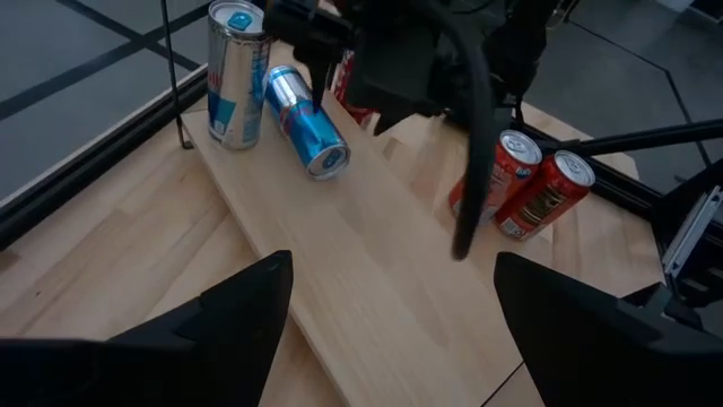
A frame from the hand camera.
In a horizontally flipped copy of this photo, which side would the blue-tabbed can at (310, 130) be on compared with the red can at (563, 181), right or left?
right
Would pushing the red can at (563, 181) toward the gripper mean moving it rightward in the camera's view?
no
